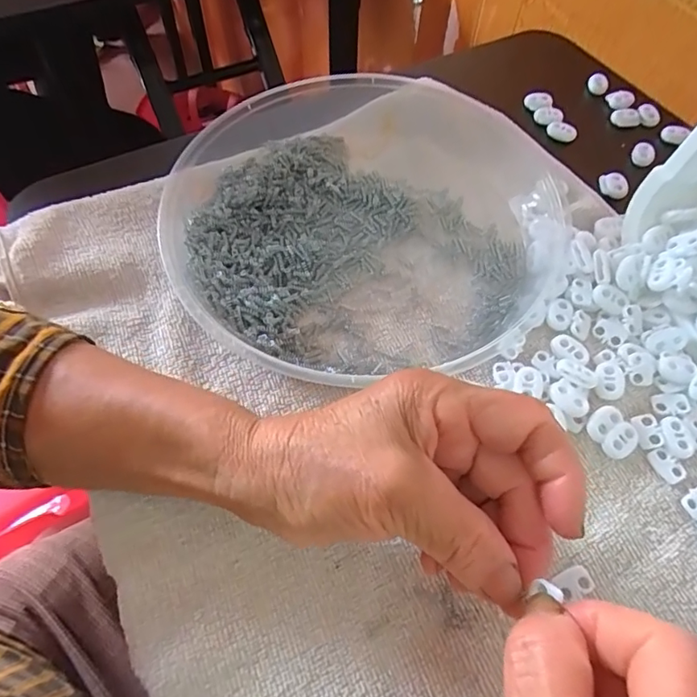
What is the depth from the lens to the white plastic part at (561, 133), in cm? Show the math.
Edge pixels: (546, 127), (576, 137)
Real span across the line of sight ≈ 2.5 cm
Span in pixels = sqrt((576 - 546)^2 + (137 - 127)^2) = 32 px
Focal length ≈ 520 px
Distance = focal length * real span / span in pixels = 520 * 2.5 / 32 = 40.6 cm
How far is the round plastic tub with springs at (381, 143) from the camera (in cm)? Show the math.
Edge pixels: (156, 229), (566, 229)
Real span across the line of sight ≈ 26.0 cm
Span in pixels = 566 - 156 = 410 px
Distance = focal length * real span / span in pixels = 520 * 26.0 / 410 = 33.0 cm
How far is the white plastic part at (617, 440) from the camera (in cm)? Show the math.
Edge pixels: (606, 455), (634, 428)
Real span across the line of sight ≈ 2.0 cm
Span in pixels = sqrt((634 - 606)^2 + (455 - 428)^2) = 39 px
Distance = focal length * real span / span in pixels = 520 * 2.0 / 39 = 26.7 cm
